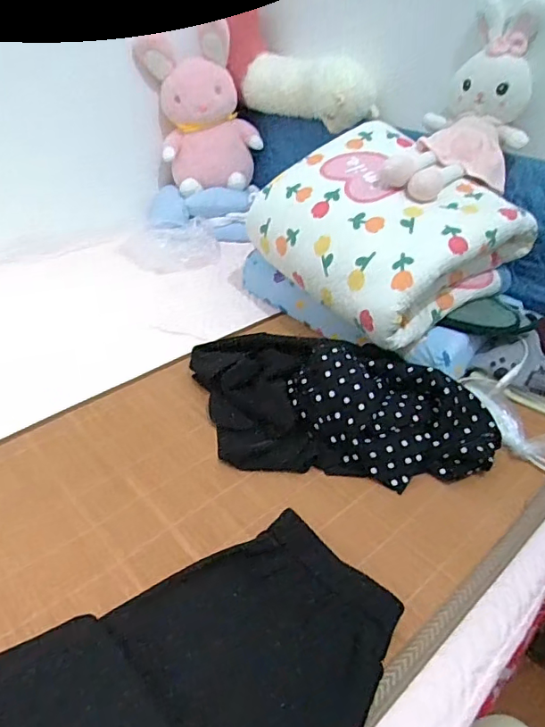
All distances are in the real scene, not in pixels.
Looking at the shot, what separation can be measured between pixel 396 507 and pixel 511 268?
0.585 m

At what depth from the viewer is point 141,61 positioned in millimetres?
1234

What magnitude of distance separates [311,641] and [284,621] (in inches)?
1.26

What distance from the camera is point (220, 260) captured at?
123.3 centimetres

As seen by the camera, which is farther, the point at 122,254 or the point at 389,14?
the point at 122,254

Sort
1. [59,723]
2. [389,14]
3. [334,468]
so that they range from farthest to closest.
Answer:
[389,14], [334,468], [59,723]

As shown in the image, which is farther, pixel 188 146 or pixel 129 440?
pixel 188 146

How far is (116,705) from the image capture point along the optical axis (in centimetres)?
48.3

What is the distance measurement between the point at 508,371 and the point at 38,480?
0.730 metres

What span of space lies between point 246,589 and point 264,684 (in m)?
0.091

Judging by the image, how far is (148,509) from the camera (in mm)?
674

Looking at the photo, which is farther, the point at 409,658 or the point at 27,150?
the point at 27,150

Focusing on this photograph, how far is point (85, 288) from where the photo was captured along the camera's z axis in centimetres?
117.6

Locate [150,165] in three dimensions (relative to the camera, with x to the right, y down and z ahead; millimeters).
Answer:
(-300, -485, 1314)

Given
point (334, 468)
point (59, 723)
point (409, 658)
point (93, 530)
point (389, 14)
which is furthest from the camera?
point (389, 14)

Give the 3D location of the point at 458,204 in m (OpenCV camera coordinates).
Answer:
(0.304, -0.261, 0.876)

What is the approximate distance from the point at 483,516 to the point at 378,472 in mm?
143

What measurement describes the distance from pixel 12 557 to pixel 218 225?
89.9 cm

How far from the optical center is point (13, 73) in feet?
3.411

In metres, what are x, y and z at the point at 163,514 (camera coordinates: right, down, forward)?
(-0.136, 0.189, 0.667)

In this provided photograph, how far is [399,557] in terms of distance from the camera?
0.641 m

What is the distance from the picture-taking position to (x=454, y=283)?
2.814 feet

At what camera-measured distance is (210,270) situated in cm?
119.4
